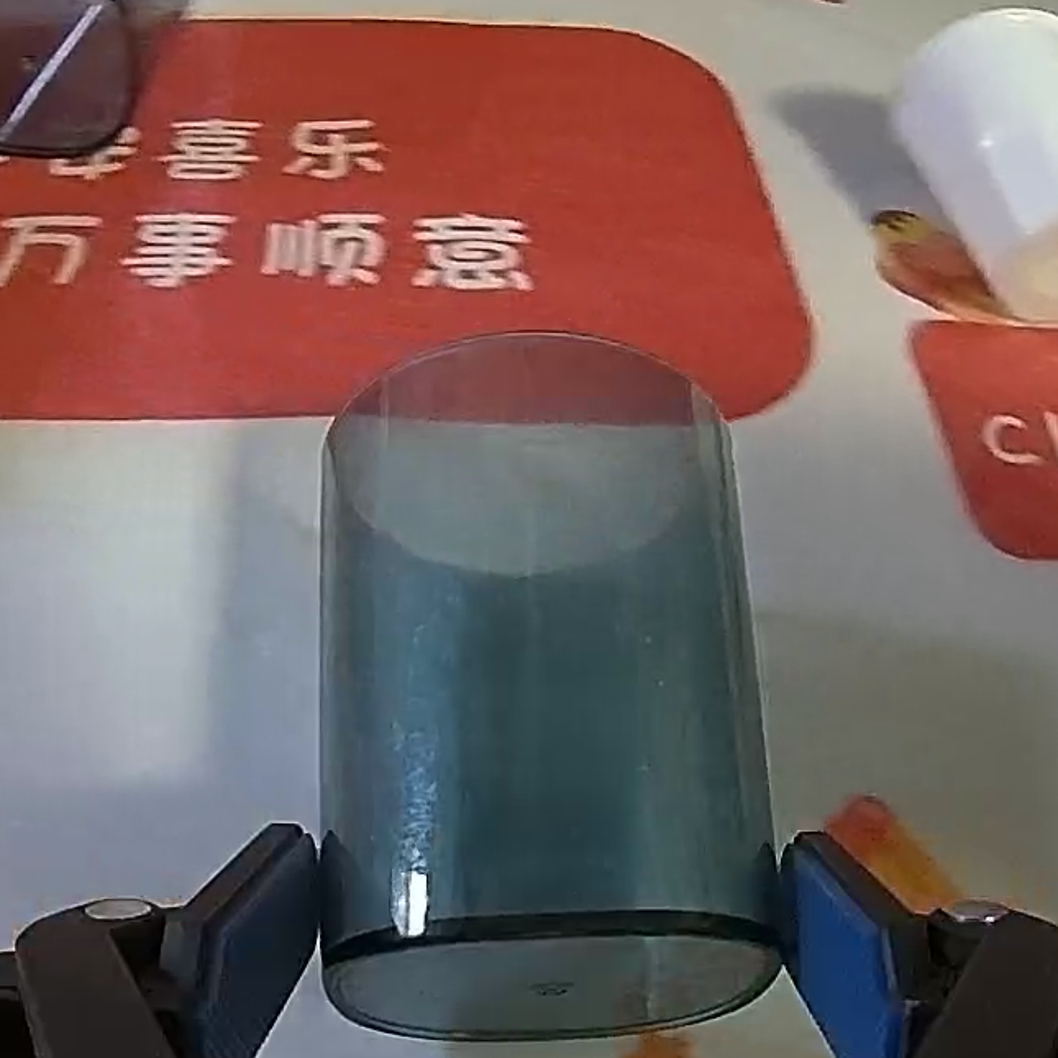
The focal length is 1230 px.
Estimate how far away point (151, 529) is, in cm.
22.9
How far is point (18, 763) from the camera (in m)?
0.20
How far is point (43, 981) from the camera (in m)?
0.09
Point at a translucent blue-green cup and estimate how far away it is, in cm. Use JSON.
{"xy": [547, 788], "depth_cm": 12.7}
